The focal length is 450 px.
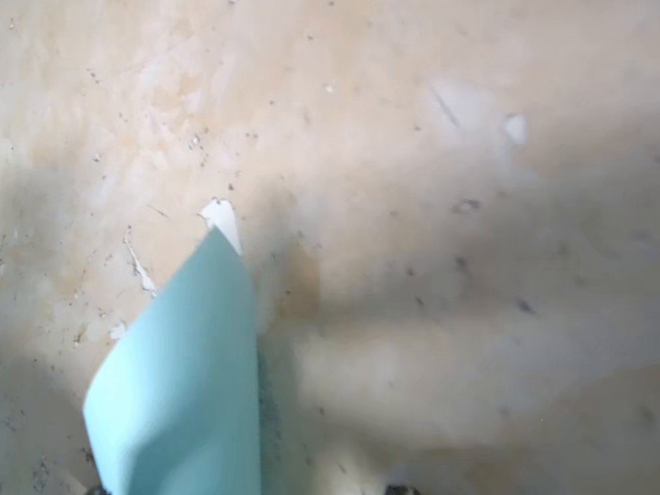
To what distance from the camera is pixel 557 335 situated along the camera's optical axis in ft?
0.296

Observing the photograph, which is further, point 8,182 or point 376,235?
point 8,182

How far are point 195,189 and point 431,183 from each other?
0.233ft

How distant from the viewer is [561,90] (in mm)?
92

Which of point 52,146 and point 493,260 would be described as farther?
point 52,146

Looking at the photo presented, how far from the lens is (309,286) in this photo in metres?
0.114

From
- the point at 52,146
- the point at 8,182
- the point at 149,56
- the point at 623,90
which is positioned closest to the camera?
the point at 623,90

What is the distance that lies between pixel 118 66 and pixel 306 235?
0.104 meters

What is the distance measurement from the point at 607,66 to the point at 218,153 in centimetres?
9.0

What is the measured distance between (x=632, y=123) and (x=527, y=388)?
4.6 centimetres

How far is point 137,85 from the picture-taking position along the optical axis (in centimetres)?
15.1

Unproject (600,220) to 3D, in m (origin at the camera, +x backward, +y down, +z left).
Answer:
(-0.088, -0.004, -0.045)

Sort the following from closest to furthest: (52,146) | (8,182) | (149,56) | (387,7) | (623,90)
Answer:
(623,90)
(387,7)
(149,56)
(52,146)
(8,182)

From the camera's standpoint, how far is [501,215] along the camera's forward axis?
0.312ft

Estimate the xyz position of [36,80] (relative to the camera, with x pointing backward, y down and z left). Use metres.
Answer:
(-0.193, -0.076, 0.141)

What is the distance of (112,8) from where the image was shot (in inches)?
6.38

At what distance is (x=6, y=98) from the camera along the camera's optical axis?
210 mm

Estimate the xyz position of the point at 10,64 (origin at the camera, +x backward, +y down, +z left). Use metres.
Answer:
(-0.209, -0.091, 0.168)

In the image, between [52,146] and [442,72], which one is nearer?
[442,72]

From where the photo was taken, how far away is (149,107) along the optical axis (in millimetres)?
148

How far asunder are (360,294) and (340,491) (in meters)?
0.044

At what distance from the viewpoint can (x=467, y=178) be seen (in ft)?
0.322
